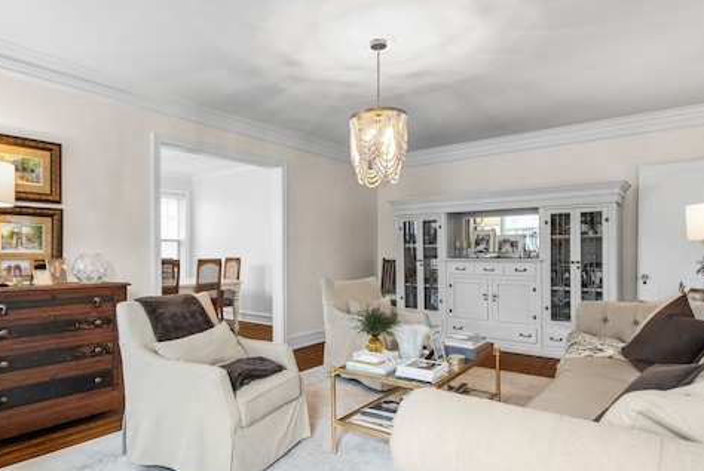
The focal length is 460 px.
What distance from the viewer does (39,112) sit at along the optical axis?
321cm

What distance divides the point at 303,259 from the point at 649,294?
352cm

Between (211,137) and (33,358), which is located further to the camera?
(211,137)

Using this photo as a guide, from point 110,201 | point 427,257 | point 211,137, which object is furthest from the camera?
point 427,257

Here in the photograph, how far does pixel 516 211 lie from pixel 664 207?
1399 millimetres

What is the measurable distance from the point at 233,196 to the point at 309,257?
2.80m

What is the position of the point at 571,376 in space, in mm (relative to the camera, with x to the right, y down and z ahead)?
(1190, 775, 2584)

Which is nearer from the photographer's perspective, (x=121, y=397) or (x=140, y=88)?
(x=121, y=397)

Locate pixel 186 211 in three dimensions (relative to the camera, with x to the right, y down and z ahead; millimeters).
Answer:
(-2949, -415, 8071)

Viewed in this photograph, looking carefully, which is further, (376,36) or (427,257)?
(427,257)

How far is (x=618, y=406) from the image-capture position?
1160mm

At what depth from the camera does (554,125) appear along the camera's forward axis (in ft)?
17.0

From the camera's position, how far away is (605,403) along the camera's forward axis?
2.12 meters

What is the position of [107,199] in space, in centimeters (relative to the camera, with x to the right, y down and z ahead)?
(-194, -28, 357)

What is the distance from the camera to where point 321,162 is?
5.73m

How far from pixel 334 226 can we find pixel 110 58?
3.27 meters

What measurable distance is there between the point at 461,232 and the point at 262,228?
3.17 m

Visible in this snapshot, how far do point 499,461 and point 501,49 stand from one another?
9.48ft

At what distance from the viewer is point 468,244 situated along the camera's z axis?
230 inches

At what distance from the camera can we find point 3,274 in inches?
115

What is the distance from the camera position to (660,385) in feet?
4.92

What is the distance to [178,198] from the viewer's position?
8.03 meters

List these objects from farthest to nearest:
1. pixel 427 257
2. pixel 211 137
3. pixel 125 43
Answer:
pixel 427 257, pixel 211 137, pixel 125 43
